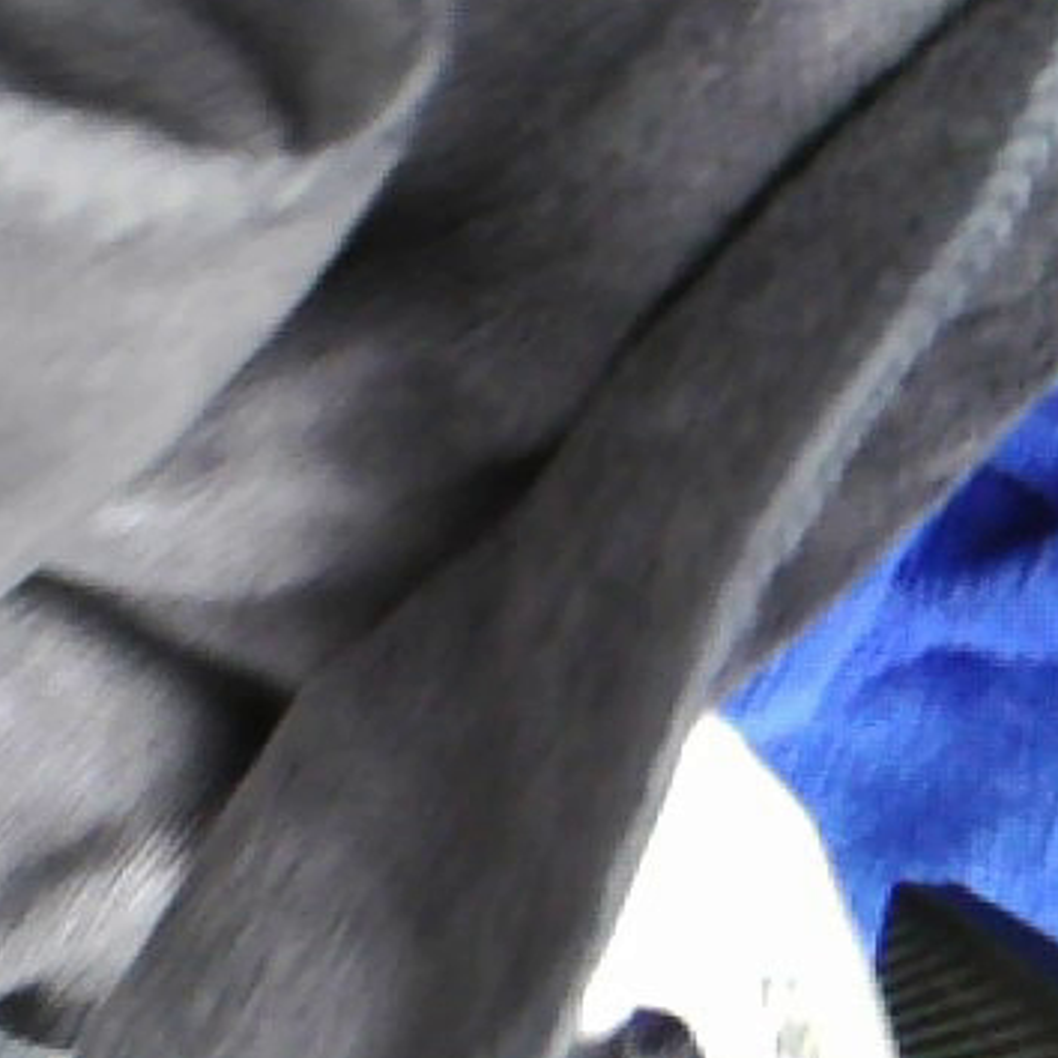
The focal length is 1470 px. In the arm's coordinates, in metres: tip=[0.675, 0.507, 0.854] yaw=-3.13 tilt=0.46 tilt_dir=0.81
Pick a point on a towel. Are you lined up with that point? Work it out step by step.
Towel: at (357, 706)
Spot straight below the gripper: (330, 967)
Error right in the picture ≈ -0.007 m
Error up in the picture ≈ 0.003 m
Picture right, in the arm's axes = (cos(yaw), sin(yaw)) = (cos(-3.13), sin(-3.13)) = (-1.000, -0.012)
Picture up, in the arm's axes = (-sin(yaw), cos(yaw)) = (0.012, -1.000)
Move = error right * picture right + error up * picture up = -0.007 * (-1.000, -0.012) + 0.003 * (0.012, -1.000) = (0.007, -0.003) m
Goal = tip + move = (0.675, 0.507) + (0.007, -0.003) = (0.682, 0.504) m
Distance to move = sqrt(0.007^2 + (-0.003)^2) = 0.008 m
Lined up (within 0.02 m)? 0.008 < 0.02, so yes
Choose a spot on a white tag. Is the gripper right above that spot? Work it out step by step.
White tag: at (730, 945)
Spot straight below the gripper: (330, 967)
Error right in the picture ≈ 0.030 m
Error up in the picture ≈ 0.011 m
Picture right, in the arm's axes = (cos(yaw), sin(yaw)) = (cos(-3.13), sin(-3.13)) = (-1.000, -0.012)
Picture up, in the arm's axes = (-sin(yaw), cos(yaw)) = (0.012, -1.000)
Move = error right * picture right + error up * picture up = 0.030 * (-1.000, -0.012) + 0.011 * (0.012, -1.000) = (-0.030, -0.011) m
Goal = tip + move = (0.675, 0.507) + (-0.030, -0.011) = (0.645, 0.496) m
Distance to move = sqrt((-0.030)^2 + (-0.011)^2) = 0.032 m
Lined up (within 0.02 m)? 0.032 >= 0.02, so no
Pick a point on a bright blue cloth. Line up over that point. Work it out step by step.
Bright blue cloth: at (1044, 676)
Spot straight below the gripper: (330, 967)
Error right in the picture ≈ 0.056 m
Error up in the picture ≈ 0.003 m
Picture right, in the arm's axes = (cos(yaw), sin(yaw)) = (cos(-3.13), sin(-3.13)) = (-1.000, -0.012)
Picture up, in the arm's axes = (-sin(yaw), cos(yaw)) = (0.012, -1.000)
Move = error right * picture right + error up * picture up = 0.056 * (-1.000, -0.012) + 0.003 * (0.012, -1.000) = (-0.056, -0.004) m
Goal = tip + move = (0.675, 0.507) + (-0.056, -0.004) = (0.619, 0.503) m
Distance to move = sqrt((-0.056)^2 + (-0.004)^2) = 0.056 m
Already lined up (within 0.02 m)? 0.056 >= 0.02, so no
